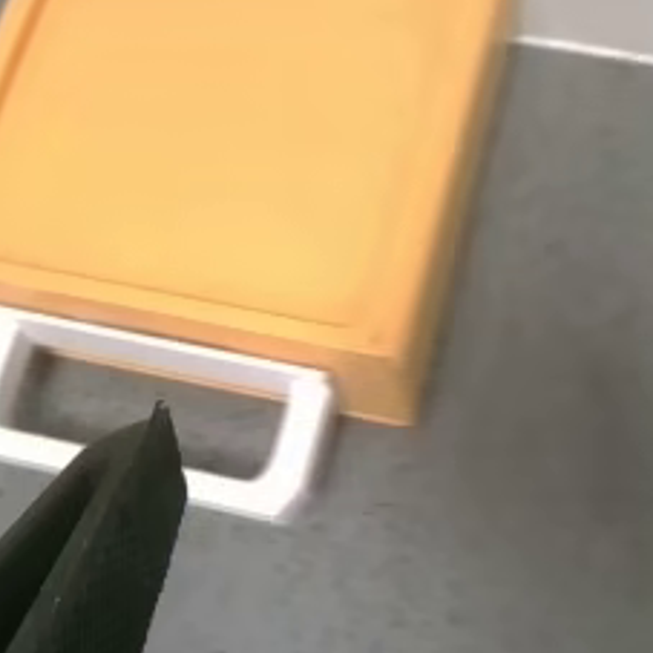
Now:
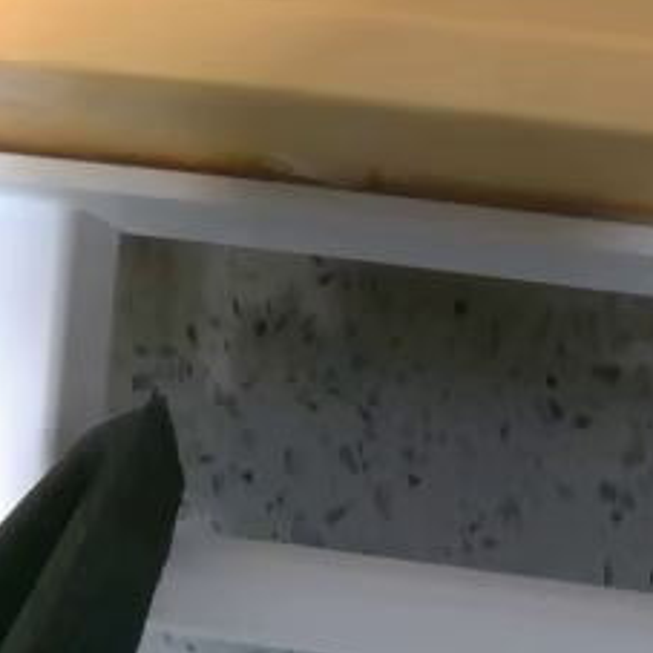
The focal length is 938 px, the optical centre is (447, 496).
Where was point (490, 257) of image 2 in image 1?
[143, 358]
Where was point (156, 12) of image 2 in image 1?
[34, 274]
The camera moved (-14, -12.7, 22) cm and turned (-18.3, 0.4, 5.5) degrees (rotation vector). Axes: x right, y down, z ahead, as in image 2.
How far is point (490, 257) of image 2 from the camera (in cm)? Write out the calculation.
Same point in image 1: (143, 358)
Lens distortion: small
Without the rotation = (143, 358) rotated by (18.3, -0.4, -5.5) degrees = (76, 60)
Disparity in x = 76 - 490 = -414 px
Pixels from centre = 76 - 447 = -371 px
Depth = (focal length · move right - pixels from centre · move ahead) / disparity = (938 · (-14) - (-371) · 22) / (-414) = (-13132 - (-8162)) / (-414) = -4970 / (-414) = 12.0 cm
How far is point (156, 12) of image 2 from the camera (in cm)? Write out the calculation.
Same point in image 1: (34, 274)
Lens distortion: small
Without the rotation = (34, 274) rotated by (18.3, -0.4, -5.5) degrees = (-68, -32)
Disparity in x = -68 - 156 = -224 px
Pixels from centre = -68 - 447 = -515 px
Depth = (focal length · move right - pixels from centre · move ahead) / disparity = (938 · (-14) - (-515) · 22) / (-224) = (-13132 - (-11330)) / (-224) = -1802 / (-224) = 8.0 cm
